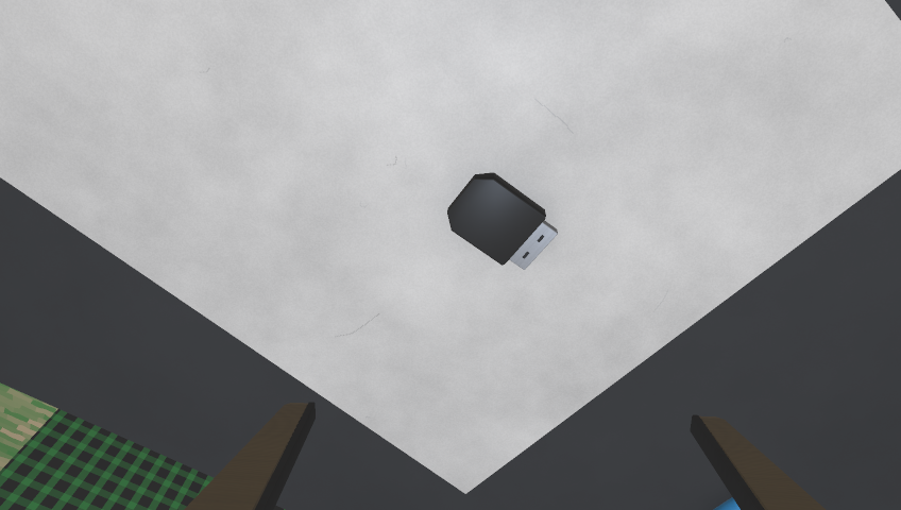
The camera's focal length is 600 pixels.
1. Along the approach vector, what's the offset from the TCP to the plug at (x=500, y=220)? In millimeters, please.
Approximately 122mm.
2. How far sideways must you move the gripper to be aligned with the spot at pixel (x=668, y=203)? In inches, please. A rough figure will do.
3in to the right.
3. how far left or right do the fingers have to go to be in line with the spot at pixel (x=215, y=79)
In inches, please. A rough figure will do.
4in to the left.
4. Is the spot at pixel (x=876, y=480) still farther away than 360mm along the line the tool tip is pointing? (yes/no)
No.
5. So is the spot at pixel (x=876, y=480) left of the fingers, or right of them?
Right.
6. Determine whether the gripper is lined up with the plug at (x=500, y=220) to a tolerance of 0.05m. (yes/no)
Yes.
